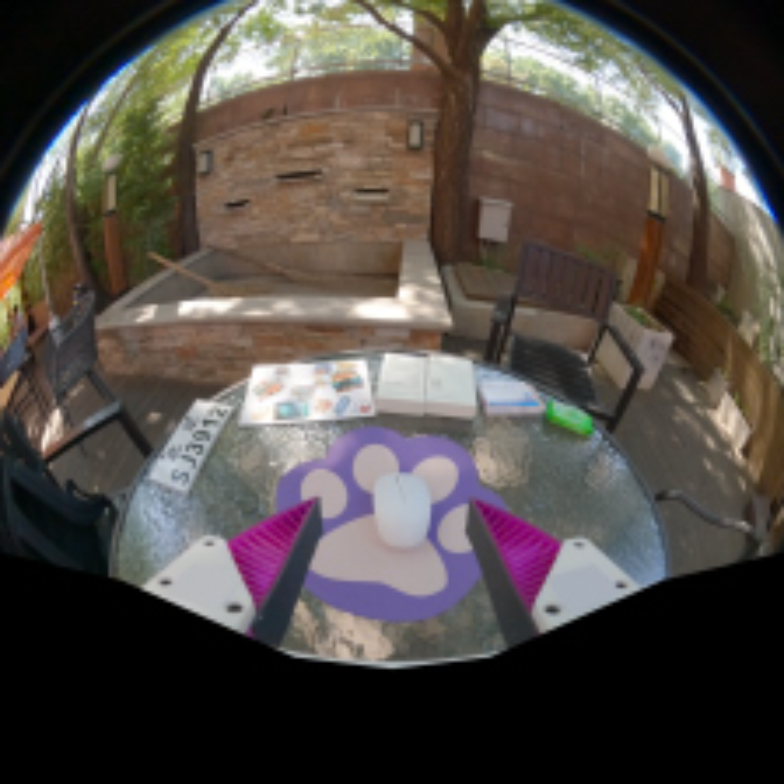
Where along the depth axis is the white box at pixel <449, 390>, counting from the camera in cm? 46.7
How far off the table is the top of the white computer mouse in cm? 5.0
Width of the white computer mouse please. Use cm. 4.8
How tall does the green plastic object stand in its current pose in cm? 2.0
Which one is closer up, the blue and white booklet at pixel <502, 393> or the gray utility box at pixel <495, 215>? blue and white booklet
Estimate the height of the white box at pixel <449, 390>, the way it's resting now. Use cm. 2.7
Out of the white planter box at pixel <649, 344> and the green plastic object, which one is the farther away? white planter box
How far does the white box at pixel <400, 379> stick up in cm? 2.9
